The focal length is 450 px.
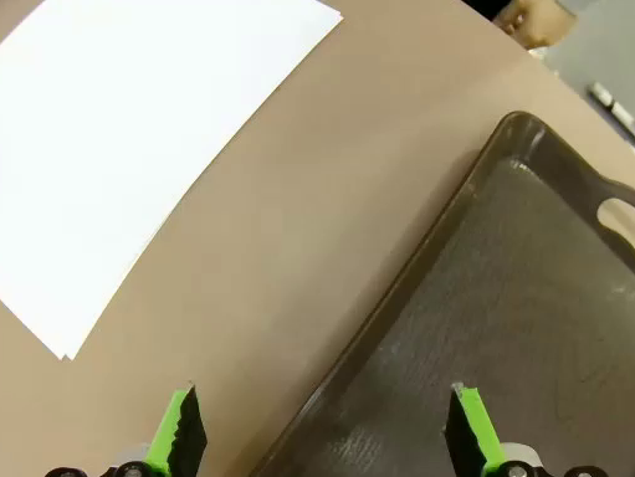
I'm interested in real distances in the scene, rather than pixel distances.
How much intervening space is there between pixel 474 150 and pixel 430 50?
85mm

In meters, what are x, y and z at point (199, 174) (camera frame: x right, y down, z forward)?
(-0.071, -0.039, 0.261)

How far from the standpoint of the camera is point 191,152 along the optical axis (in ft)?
0.865

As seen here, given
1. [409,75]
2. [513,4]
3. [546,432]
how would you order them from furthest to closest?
[513,4] → [409,75] → [546,432]

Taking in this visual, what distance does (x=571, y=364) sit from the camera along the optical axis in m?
0.260

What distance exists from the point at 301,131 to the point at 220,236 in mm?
83

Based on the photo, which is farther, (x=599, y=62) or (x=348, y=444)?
(x=599, y=62)

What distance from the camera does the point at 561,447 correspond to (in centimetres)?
24.4

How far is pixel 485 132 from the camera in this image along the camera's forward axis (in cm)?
29.6

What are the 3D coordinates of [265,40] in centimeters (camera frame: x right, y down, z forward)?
(-3.6, -13.8, 28.9)

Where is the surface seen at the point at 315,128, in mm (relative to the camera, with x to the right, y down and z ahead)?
(-2, -70, 278)

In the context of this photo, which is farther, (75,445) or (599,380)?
(599,380)

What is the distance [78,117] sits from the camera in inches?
10.20

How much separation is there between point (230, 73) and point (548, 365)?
28.3cm

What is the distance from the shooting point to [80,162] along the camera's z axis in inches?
9.95

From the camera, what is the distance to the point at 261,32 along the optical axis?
290 millimetres

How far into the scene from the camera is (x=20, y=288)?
0.754 feet

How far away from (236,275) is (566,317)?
0.710 ft

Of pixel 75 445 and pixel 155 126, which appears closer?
pixel 75 445

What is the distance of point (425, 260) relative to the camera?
0.246 meters

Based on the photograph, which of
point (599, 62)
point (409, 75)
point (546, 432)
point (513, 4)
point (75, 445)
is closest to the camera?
point (75, 445)

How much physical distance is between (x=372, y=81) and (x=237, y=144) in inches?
4.01

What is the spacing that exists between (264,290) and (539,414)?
0.633 ft
